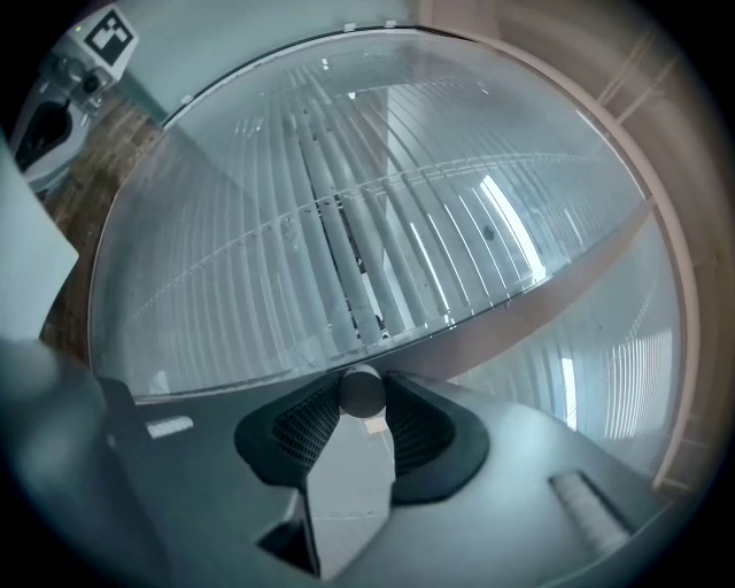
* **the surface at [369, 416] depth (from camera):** 101 millimeters.
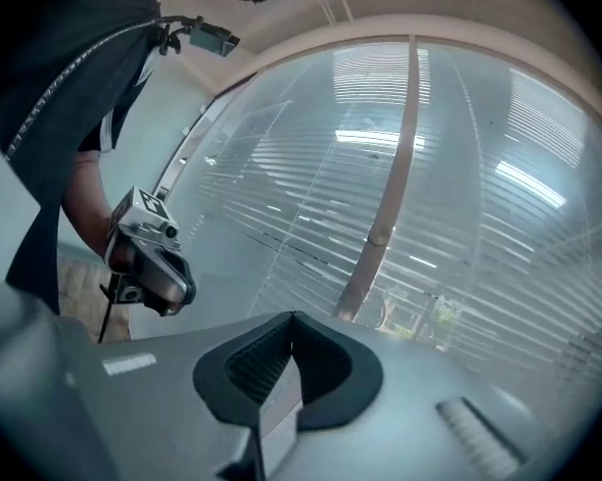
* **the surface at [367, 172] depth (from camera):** 297 millimeters.
